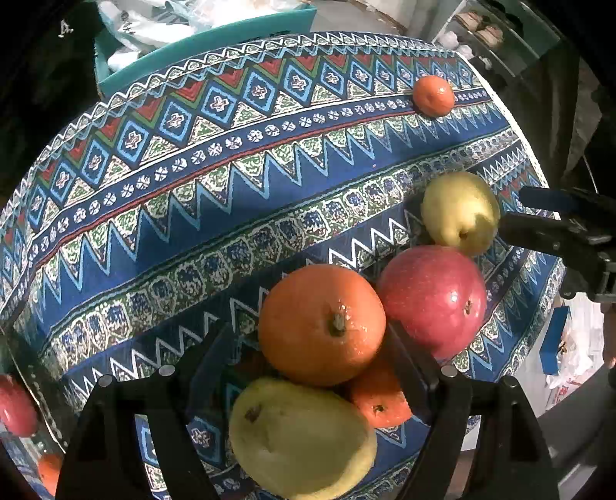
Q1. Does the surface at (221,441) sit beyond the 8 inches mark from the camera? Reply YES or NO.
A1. NO

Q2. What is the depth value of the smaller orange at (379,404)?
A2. 4.0 inches

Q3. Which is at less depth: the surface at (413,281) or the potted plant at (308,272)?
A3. I can't tell, because I don't see any potted plant.

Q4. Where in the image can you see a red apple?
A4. (431,300)

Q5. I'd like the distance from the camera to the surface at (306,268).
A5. 4.4 inches

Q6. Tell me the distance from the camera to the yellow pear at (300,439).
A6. 2.7 inches

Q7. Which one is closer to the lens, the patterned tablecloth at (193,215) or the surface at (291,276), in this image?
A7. the surface at (291,276)

